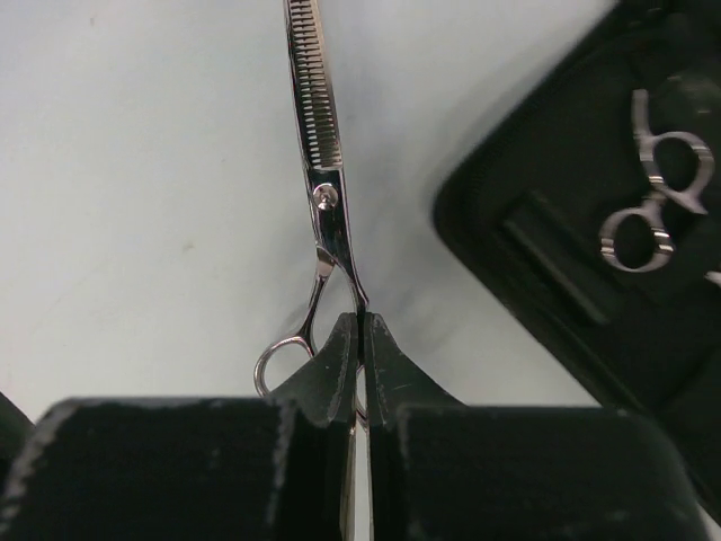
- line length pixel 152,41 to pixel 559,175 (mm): 154
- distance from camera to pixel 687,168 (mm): 162
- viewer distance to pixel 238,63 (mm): 158
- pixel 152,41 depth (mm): 155
